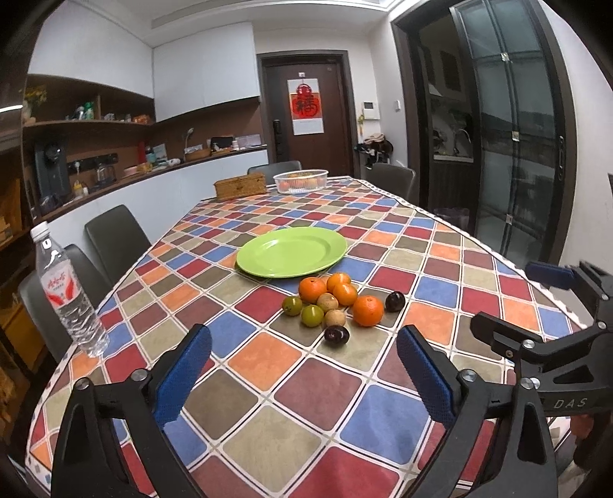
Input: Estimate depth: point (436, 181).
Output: About 1.97 meters
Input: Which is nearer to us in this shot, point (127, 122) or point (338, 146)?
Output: Point (127, 122)
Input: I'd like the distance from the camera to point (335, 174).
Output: About 2.61 meters
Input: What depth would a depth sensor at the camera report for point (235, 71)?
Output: About 1.55 meters
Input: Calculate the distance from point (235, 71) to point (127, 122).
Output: About 1.05 meters
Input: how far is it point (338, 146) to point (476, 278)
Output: About 2.52 meters
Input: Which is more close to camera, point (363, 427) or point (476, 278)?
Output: Point (363, 427)
